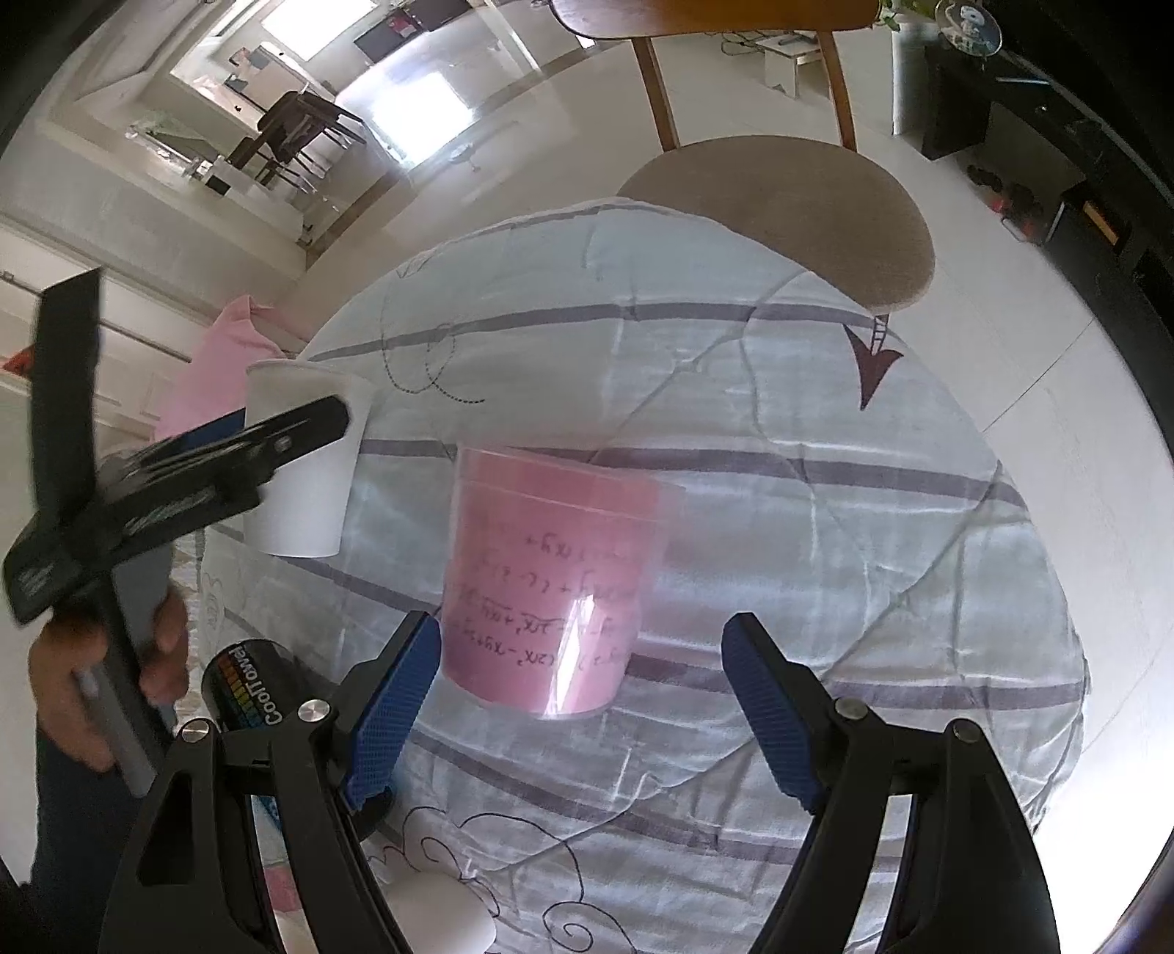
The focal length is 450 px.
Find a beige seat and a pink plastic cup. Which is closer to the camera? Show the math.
Beige seat: pixel (793, 213), depth ≈ 44.8 cm
Pink plastic cup: pixel (551, 579), depth ≈ 10.3 cm
Compare the depths: 10.3 < 44.8
Closer: pink plastic cup
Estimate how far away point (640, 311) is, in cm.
16.4
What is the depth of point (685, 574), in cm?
13.9
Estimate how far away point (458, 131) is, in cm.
171.0
